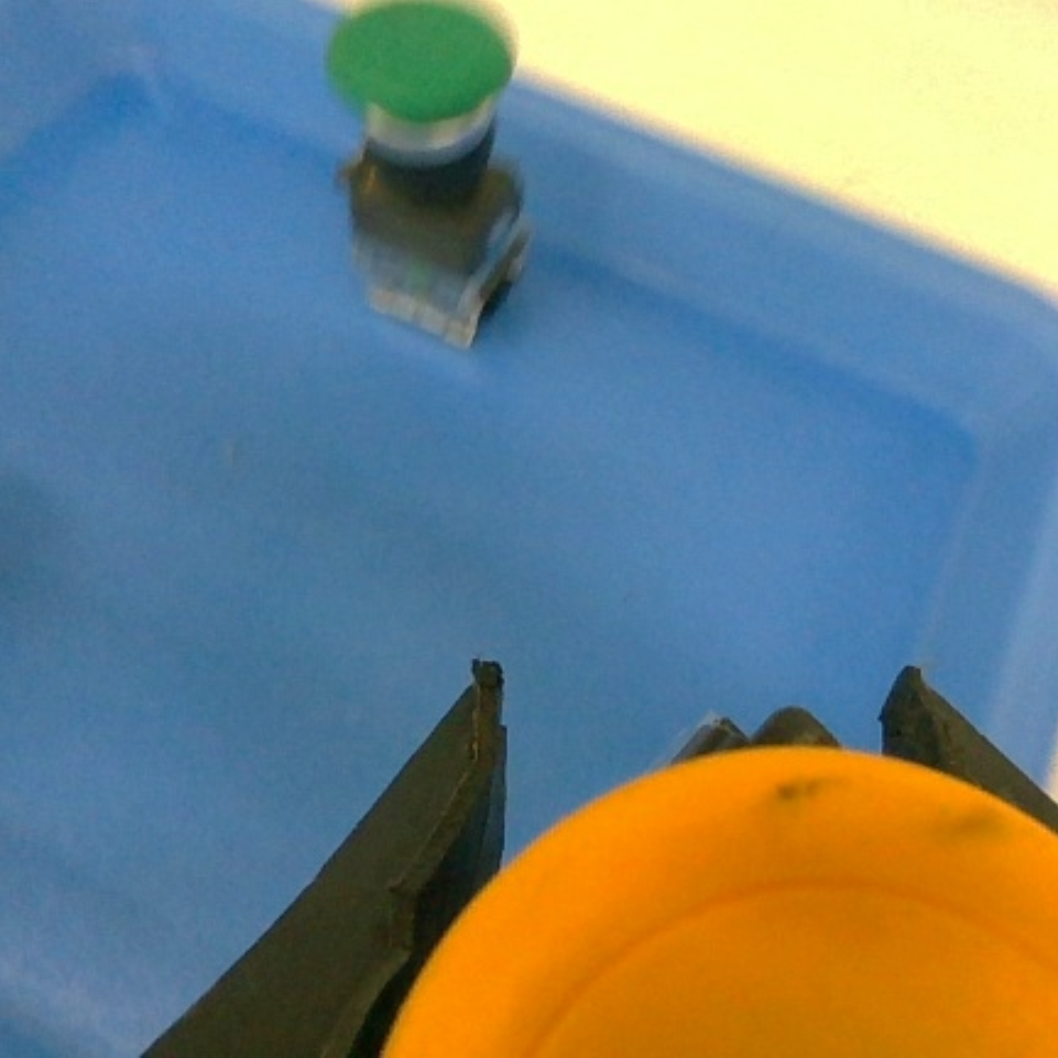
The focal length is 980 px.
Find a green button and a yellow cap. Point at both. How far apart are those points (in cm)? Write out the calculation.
Green button: at (422, 55), depth ≈ 19.7 cm
Yellow cap: at (765, 900), depth ≈ 6.3 cm
Gap across the image ≈ 12.5 cm
Depth gap = 19.7 - 6.3 = 13.4 cm
Straight-line distance = sqrt(gap across the image^2 + depth gap^2) = sqrt(12.5^2 + 13.4^2) = 18.3 cm
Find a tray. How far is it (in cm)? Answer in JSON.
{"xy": [765, 456], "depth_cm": 24.6}
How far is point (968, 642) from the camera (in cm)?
21.1
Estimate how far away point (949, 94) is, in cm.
32.4
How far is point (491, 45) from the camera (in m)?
0.201
